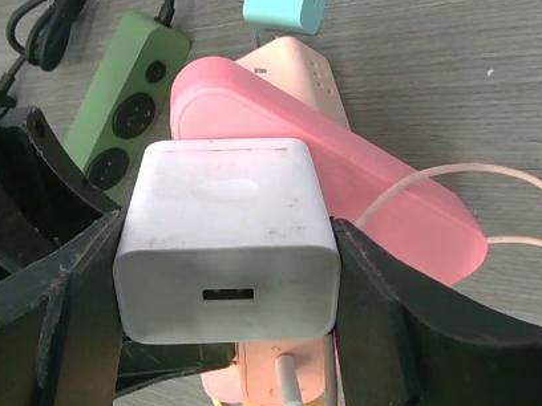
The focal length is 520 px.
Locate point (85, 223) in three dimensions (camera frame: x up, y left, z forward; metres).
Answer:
(-0.009, 0.077, 0.214)

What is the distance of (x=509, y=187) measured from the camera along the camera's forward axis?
0.265m

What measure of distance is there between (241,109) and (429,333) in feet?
0.350

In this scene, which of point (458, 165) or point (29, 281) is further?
point (458, 165)

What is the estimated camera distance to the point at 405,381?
8.0 centimetres

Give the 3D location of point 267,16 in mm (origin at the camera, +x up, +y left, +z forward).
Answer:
(112, 2, 305)

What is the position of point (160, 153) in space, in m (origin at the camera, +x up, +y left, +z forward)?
(0.015, 0.032, 0.149)

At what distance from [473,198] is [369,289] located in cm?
19.4

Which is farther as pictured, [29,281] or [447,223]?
[447,223]

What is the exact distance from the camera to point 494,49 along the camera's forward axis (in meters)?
0.269

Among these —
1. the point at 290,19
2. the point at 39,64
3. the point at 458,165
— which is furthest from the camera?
the point at 39,64

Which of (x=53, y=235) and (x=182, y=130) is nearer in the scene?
(x=182, y=130)

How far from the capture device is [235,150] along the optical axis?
0.151 meters

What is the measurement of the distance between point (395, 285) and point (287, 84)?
0.605 ft

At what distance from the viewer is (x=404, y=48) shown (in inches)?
11.46

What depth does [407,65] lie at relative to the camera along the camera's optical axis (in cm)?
29.1

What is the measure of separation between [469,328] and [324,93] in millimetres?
217

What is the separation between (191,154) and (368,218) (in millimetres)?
66

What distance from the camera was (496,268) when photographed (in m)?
0.268

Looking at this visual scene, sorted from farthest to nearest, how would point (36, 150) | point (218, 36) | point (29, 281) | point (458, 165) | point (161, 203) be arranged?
point (218, 36) → point (458, 165) → point (36, 150) → point (161, 203) → point (29, 281)

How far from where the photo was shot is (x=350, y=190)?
6.90 inches

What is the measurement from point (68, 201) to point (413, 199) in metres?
0.134

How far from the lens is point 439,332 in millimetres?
68
